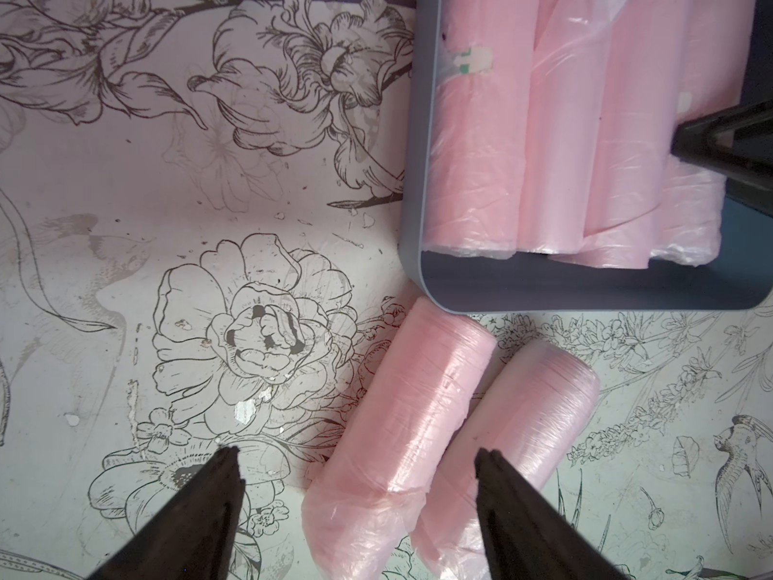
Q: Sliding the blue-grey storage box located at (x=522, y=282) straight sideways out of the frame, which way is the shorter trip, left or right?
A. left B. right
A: B
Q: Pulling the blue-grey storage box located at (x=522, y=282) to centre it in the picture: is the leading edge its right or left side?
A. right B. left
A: B
